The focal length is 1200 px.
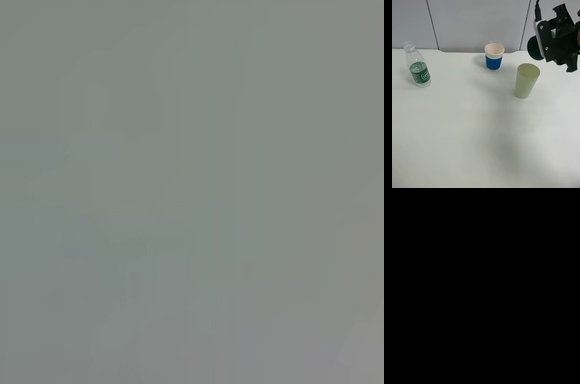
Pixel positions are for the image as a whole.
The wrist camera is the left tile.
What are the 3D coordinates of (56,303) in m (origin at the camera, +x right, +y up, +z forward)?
(-0.037, -0.030, 0.327)

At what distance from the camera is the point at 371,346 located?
0.330 m

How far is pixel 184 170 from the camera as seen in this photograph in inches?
13.83

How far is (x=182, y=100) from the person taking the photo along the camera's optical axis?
363mm

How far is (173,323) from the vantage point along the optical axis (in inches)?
12.89

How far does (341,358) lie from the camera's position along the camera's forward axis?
1.074 ft

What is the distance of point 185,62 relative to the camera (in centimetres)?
37.0

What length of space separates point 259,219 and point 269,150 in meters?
0.024

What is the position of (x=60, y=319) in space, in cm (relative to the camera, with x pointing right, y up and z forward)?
(-3.5, -3.4, 32.5)

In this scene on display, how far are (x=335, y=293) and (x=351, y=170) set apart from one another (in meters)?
0.040

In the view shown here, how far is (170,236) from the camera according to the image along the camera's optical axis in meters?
0.340

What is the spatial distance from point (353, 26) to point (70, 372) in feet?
0.473

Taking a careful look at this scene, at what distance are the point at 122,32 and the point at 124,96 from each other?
2.4 cm

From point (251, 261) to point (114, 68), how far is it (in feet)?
0.244

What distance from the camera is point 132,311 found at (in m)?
0.328

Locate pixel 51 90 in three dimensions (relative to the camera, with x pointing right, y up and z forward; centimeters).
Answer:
(-4.2, 3.0, 36.0)

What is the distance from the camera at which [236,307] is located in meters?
0.332
